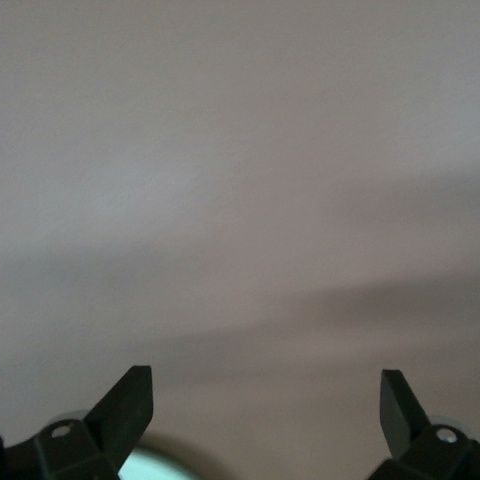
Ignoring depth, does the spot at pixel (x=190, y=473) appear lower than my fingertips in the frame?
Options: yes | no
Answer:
yes
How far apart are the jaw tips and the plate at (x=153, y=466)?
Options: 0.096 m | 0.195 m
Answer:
0.195 m
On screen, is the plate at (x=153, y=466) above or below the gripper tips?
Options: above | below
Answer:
below
